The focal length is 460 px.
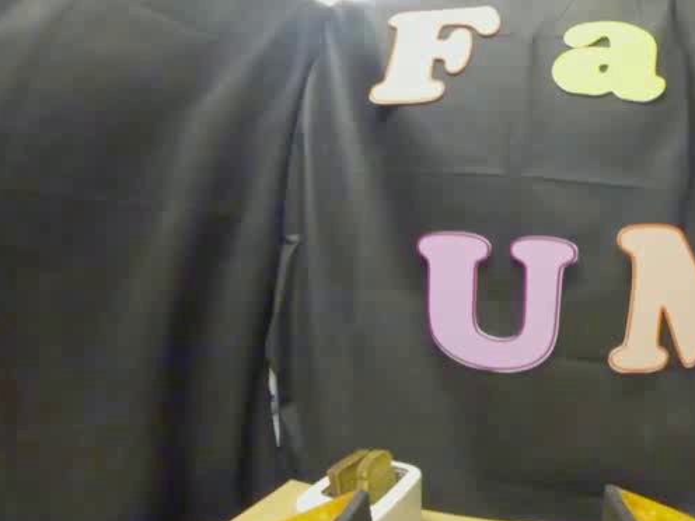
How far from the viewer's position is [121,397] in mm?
684

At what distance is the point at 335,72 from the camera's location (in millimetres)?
995

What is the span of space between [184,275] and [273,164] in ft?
1.09

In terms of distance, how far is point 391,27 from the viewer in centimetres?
96.8

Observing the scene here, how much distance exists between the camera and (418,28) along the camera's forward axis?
3.069ft

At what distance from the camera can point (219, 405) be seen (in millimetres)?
841

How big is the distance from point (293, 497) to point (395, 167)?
759 mm

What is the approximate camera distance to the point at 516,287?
2.501 ft

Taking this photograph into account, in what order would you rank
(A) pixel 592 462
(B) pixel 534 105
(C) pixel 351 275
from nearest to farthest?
(A) pixel 592 462
(B) pixel 534 105
(C) pixel 351 275

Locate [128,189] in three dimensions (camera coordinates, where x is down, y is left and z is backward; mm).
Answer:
(-145, 385, -713)

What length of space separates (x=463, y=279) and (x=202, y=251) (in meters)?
0.49

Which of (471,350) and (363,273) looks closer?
(471,350)

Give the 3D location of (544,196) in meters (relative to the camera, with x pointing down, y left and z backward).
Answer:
(-0.138, -0.339, -0.753)

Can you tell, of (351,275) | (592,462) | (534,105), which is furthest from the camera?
(351,275)

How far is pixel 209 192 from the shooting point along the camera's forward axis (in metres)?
0.85

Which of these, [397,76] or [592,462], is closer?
[592,462]

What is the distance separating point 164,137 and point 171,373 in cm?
47.0

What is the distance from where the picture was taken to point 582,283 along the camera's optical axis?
704mm

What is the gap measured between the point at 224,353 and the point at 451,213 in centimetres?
53.0

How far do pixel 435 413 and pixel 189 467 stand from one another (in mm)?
505

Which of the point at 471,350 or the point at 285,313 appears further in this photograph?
the point at 285,313

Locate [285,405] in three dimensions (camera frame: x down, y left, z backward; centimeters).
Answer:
(34.8, 15.1, -95.2)

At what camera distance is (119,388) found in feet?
2.24
